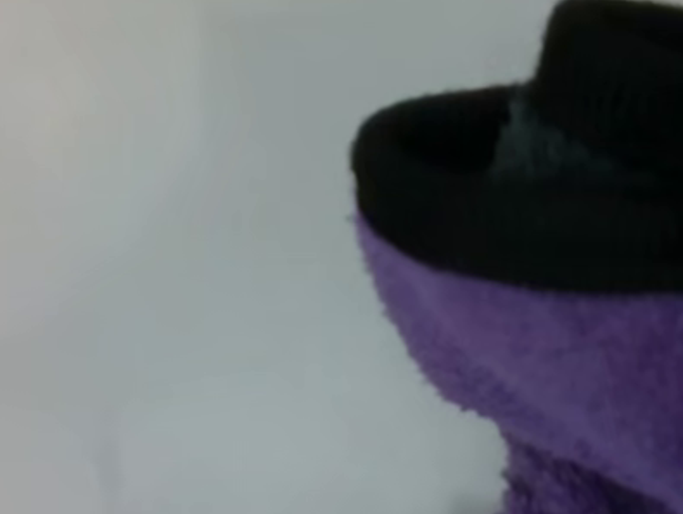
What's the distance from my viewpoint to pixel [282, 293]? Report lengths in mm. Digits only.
187
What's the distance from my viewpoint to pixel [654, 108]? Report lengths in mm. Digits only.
97
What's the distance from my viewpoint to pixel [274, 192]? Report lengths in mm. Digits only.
183
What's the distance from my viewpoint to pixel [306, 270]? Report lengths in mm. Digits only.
184
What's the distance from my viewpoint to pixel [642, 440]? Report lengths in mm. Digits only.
101
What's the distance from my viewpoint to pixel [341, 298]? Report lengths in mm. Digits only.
182
